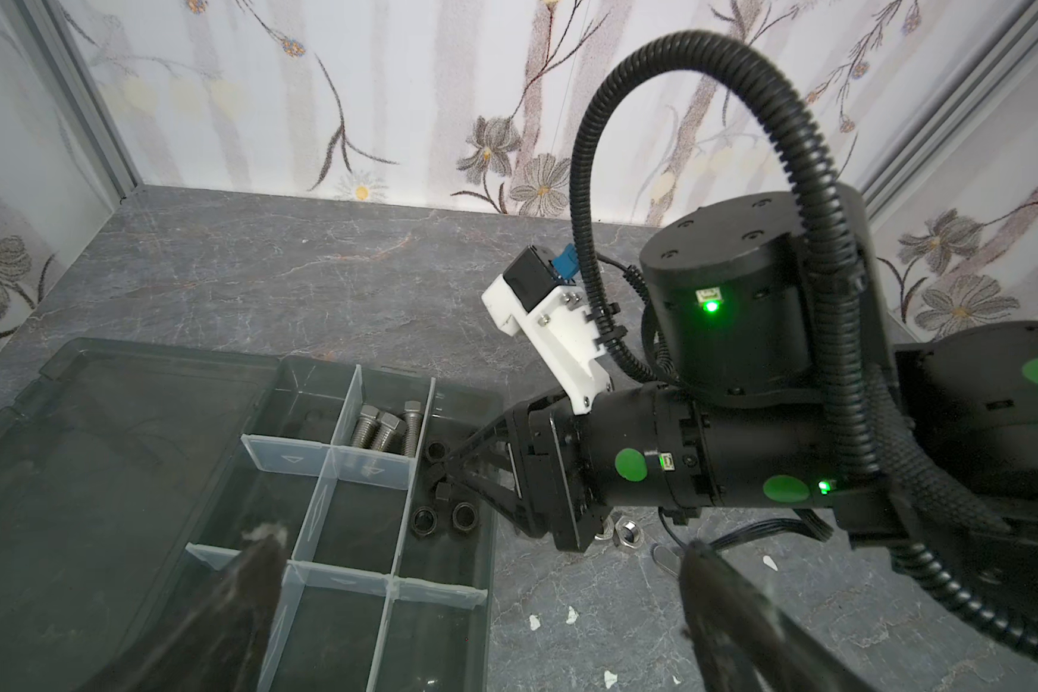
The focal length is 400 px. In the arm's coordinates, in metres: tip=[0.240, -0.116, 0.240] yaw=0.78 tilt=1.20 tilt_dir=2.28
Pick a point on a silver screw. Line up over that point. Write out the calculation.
Silver screw: at (361, 435)
Where the gripper would land: (416, 658)
Gap right in the image ≈ -0.059 m
Gap up in the image ≈ 0.142 m
Image right, in the arm's axes = (cos(yaw), sin(yaw)) = (cos(0.78), sin(0.78)) = (0.711, 0.703)
Image up, in the arm's axes = (-sin(yaw), cos(yaw)) = (-0.703, 0.711)
Move = gap right × image right + gap up × image up = -0.059 × (0.711, 0.703) + 0.142 × (-0.703, 0.711) = (-0.142, 0.059) m
New position = tip + move = (0.240, -0.116) + (-0.142, 0.059) = (0.098, -0.057) m
Length of the move = √((-0.142)² + 0.059²) = 0.154 m
Already lined up (within 0.02 m)? 0.154 ≥ 0.02, so no
